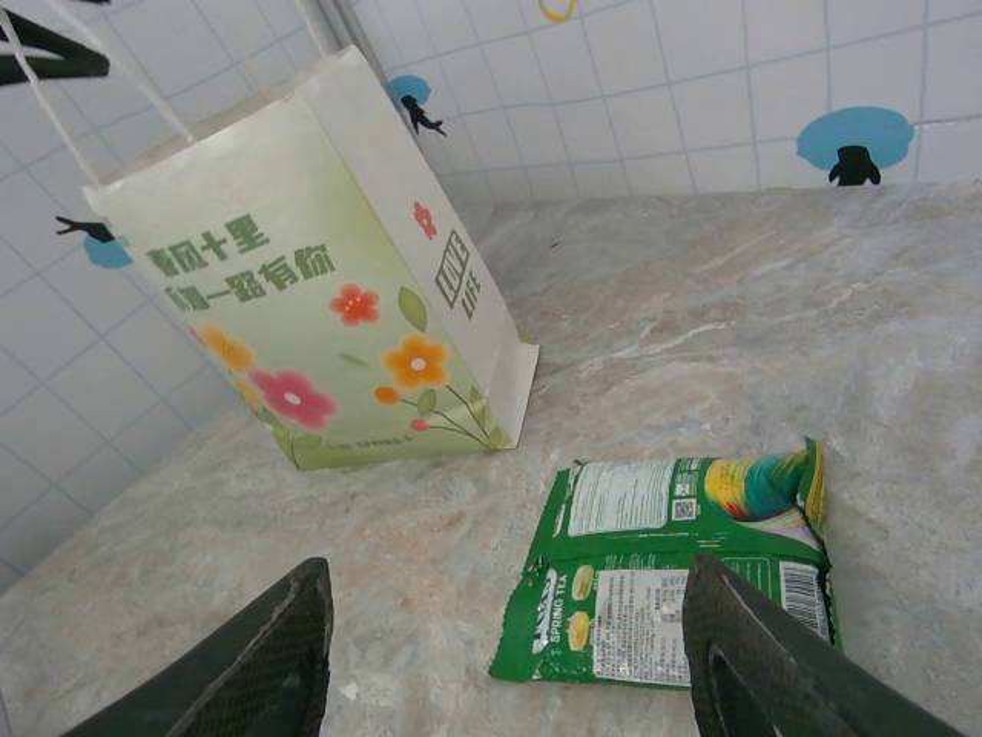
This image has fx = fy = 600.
Which way does the green packet have to go in the picture to reach the paper bag seen at <353, 369>? Up or down? -> up
In which direction, left or right, would the green packet need to slide to be horizontally centred in this wrist-camera image? -> left
Based on the image, should the gripper go right or left to steer clear of the paper bag seen at <353, 369>? -> right
